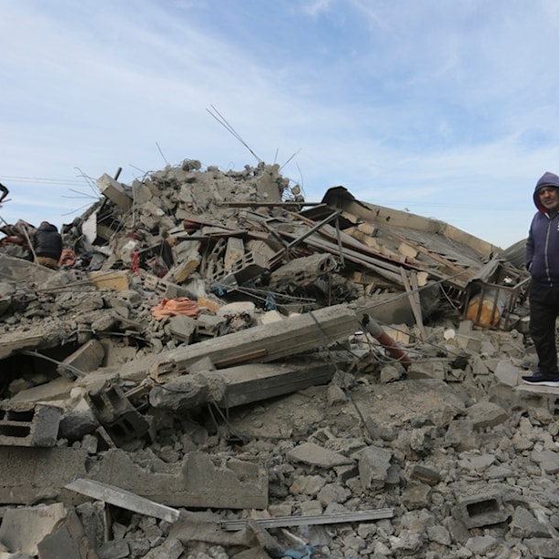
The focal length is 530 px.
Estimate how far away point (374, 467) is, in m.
3.32
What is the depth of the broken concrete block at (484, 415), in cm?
430.1
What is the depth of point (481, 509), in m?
2.98
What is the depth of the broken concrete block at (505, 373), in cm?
527.3
